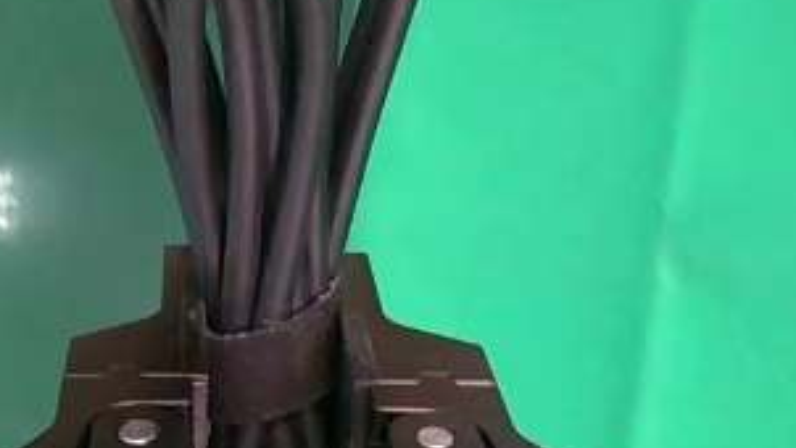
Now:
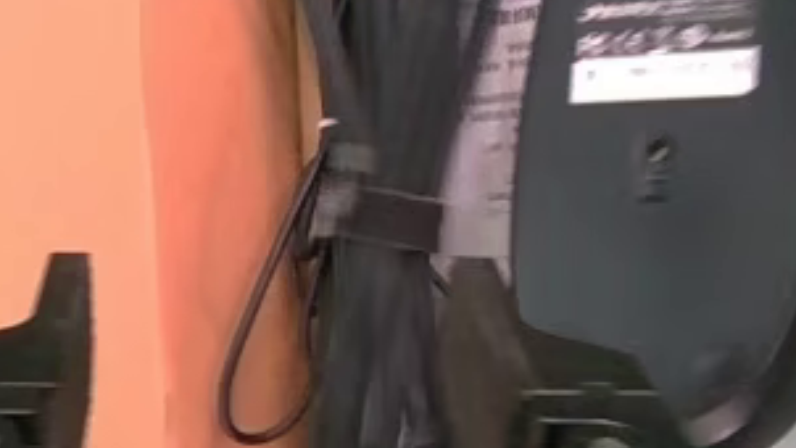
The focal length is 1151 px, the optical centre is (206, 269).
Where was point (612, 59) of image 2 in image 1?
out of view
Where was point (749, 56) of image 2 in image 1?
out of view
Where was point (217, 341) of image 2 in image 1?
out of view
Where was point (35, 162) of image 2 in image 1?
out of view
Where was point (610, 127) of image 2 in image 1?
out of view
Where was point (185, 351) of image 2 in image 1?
out of view
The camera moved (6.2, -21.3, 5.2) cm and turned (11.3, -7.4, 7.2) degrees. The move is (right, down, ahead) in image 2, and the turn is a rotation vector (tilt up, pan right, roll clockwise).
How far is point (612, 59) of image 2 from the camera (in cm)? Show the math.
Same point in image 1: out of view, so can't triangulate
Depth by eye ≈ 19.7 cm
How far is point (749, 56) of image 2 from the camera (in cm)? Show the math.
Same point in image 1: out of view, so can't triangulate
Depth by eye ≈ 18.0 cm
